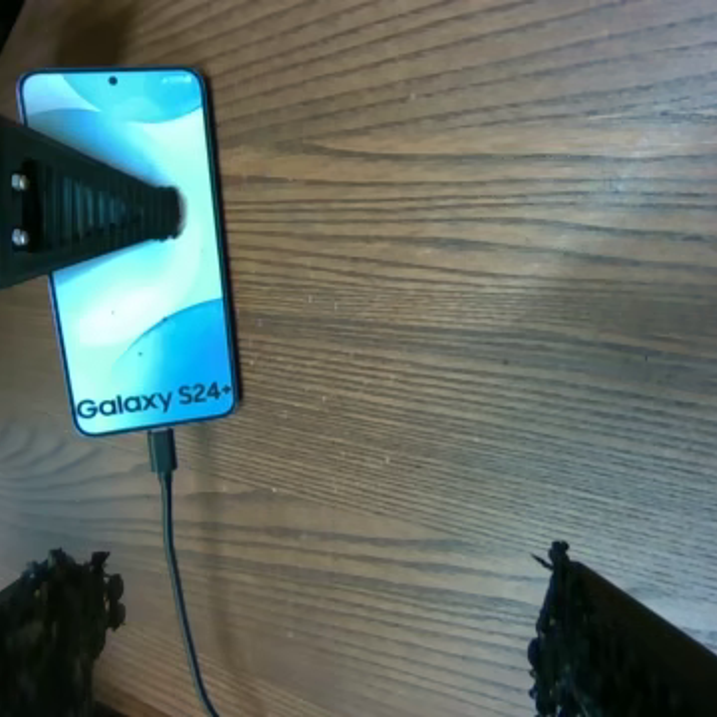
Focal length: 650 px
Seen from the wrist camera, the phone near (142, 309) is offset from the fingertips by 85 mm to the left.
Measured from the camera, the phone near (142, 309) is 289 mm away.
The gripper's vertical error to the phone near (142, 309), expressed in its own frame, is 30 mm down.
